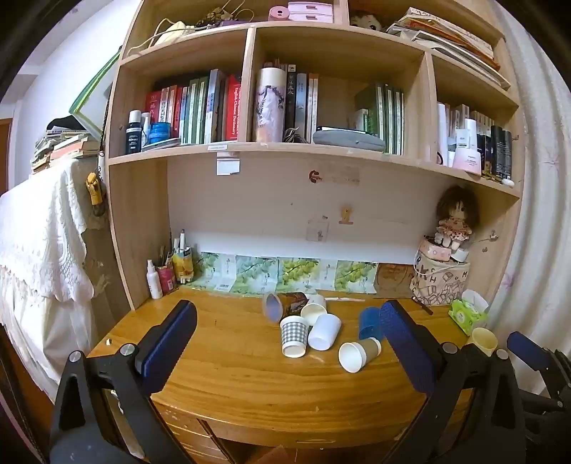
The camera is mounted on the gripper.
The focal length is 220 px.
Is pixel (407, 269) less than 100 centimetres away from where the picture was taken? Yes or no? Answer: yes
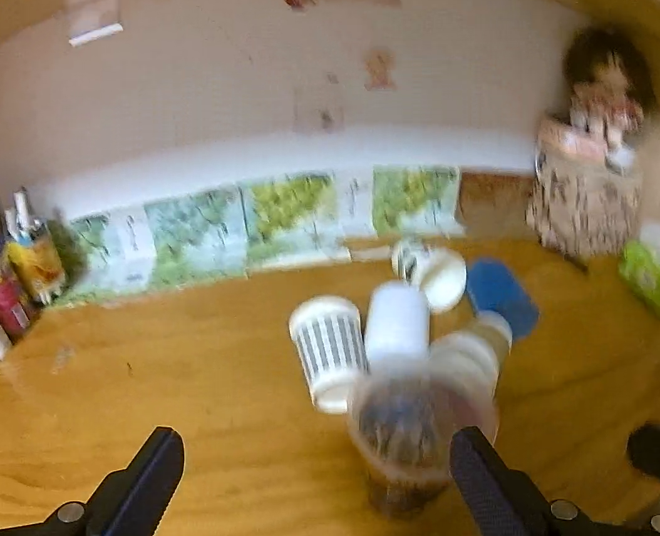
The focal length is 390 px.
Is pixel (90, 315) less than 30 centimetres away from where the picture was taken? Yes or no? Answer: no
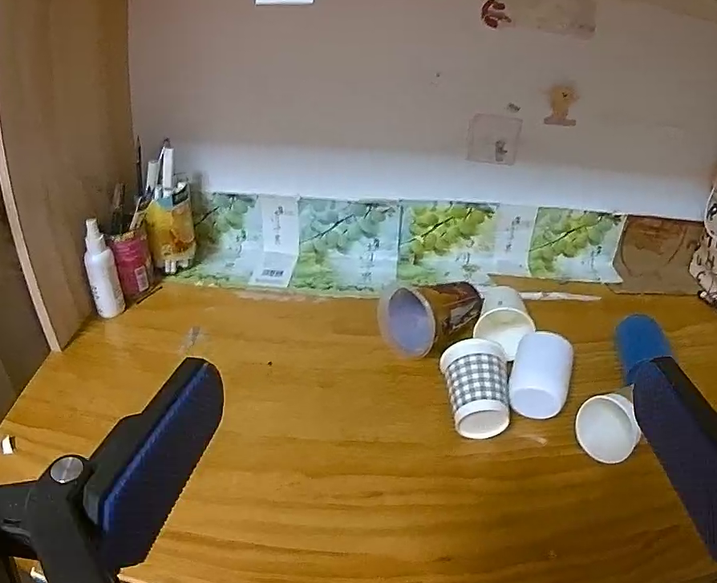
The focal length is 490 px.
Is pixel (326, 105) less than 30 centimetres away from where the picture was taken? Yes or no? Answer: no
